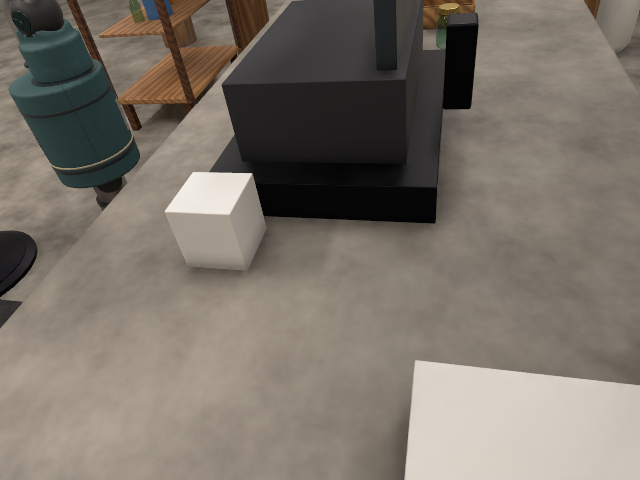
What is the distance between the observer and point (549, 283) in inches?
24.66

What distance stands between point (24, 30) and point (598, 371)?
5.376 feet

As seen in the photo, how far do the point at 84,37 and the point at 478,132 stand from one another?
2.813 metres

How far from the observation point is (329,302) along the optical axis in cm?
64.9

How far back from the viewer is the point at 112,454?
523mm

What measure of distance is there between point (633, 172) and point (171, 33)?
264.3cm

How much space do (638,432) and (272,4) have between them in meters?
5.717

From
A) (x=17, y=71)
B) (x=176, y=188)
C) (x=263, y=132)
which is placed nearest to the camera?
(x=263, y=132)

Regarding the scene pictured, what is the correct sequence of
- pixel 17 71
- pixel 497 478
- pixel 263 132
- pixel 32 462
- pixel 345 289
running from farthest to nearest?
pixel 17 71 → pixel 263 132 → pixel 345 289 → pixel 32 462 → pixel 497 478

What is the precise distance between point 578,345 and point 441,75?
63.2 centimetres

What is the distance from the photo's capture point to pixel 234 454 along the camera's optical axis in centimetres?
50.6

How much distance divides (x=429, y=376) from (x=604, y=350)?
25.0 cm

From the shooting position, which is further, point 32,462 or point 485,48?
point 485,48

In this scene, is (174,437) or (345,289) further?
(345,289)

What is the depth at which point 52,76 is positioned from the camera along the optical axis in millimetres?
1448

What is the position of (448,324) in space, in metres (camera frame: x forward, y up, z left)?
(0.597, -0.106, -0.161)

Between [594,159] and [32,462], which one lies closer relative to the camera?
[32,462]

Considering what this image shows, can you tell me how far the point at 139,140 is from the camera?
3.209 metres

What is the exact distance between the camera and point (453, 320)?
0.601m

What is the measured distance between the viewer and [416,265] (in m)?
0.681

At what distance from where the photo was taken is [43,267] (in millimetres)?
2316

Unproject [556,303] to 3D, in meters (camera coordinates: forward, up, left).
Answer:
(0.601, -0.080, -0.299)

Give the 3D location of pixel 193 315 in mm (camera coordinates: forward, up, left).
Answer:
(662, -105, 176)
